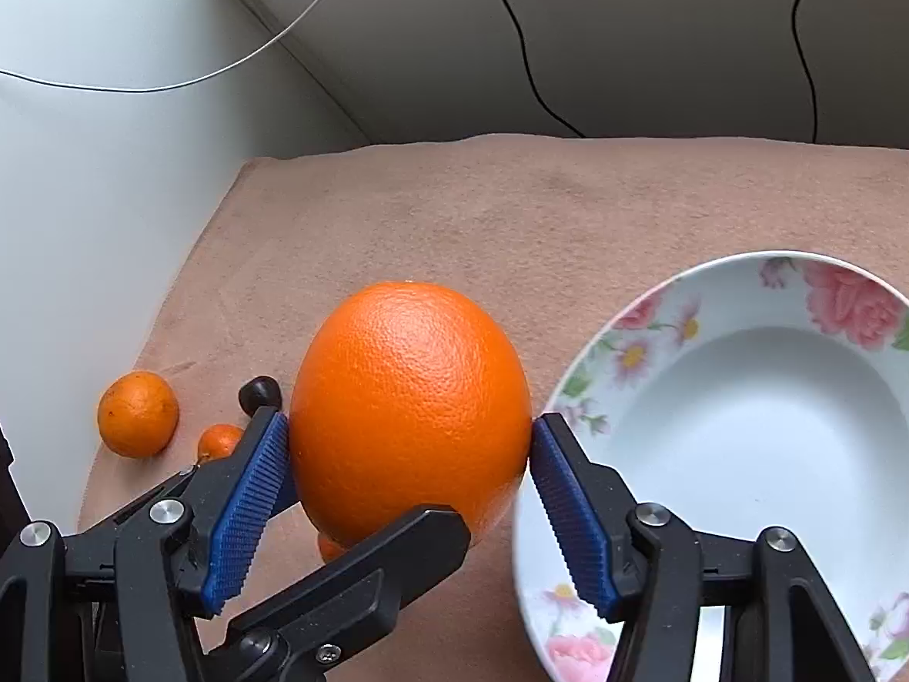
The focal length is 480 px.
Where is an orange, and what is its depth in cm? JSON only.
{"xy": [411, 394], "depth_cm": 9.8}
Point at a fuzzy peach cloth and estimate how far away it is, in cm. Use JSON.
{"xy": [553, 234], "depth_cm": 23.3}
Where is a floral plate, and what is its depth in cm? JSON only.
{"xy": [775, 387], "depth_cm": 13.5}
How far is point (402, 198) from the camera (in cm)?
30.5
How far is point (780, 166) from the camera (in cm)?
17.4
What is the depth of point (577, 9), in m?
0.29
